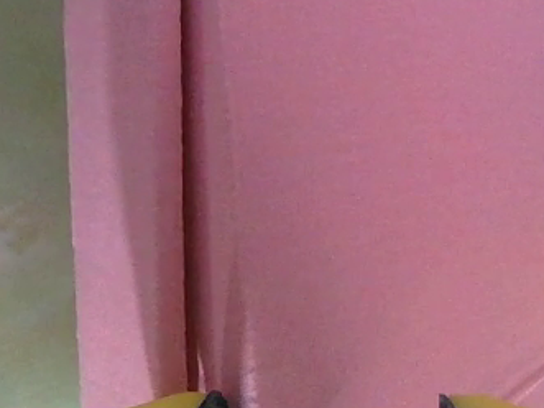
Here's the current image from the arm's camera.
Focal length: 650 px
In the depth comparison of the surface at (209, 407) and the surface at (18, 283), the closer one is the surface at (209, 407).
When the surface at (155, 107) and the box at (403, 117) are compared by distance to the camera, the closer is the surface at (155, 107).
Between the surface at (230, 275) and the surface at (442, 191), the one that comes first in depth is the surface at (230, 275).
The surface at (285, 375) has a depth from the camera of 4.2 inches.
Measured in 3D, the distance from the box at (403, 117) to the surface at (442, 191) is 0.8 inches.
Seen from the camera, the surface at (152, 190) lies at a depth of 3.8 inches.
